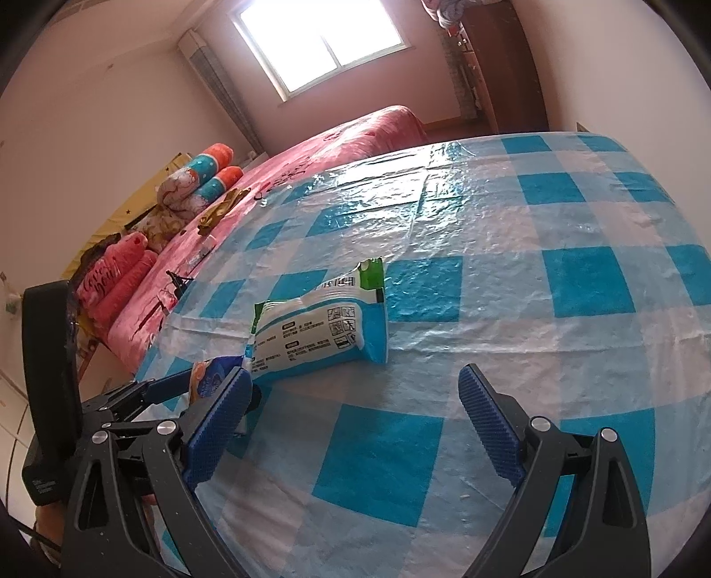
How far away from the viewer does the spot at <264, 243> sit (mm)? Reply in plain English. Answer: The distance between the lens and the spot at <264, 243> is 334 millimeters.
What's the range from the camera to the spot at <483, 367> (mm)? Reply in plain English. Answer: Measured from the camera, the spot at <483, 367> is 124 millimeters away.
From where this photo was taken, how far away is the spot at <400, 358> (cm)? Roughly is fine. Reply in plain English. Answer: In camera coordinates, the spot at <400, 358> has a depth of 15 centimeters.
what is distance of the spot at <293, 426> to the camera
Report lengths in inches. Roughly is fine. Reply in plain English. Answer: Along the camera's viewing axis, the spot at <293, 426> is 6 inches out.
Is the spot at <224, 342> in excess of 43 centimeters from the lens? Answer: no
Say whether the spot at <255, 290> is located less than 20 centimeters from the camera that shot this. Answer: no
